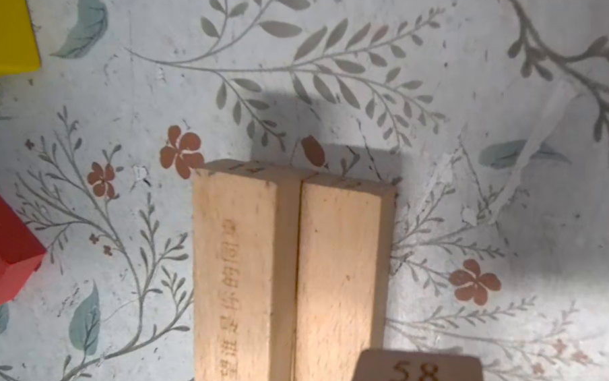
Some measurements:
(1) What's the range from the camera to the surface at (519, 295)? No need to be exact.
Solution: 5 in
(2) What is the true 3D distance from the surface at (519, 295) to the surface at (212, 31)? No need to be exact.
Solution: 5 in
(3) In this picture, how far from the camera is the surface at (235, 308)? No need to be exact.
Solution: 5 in
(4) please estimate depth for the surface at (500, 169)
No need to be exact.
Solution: 5 in
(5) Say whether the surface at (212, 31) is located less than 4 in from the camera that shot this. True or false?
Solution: False
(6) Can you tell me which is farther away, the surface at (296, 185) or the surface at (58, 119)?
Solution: The surface at (58, 119)
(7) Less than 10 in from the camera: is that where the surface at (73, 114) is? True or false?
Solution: True
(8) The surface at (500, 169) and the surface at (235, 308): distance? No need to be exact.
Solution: 3 in
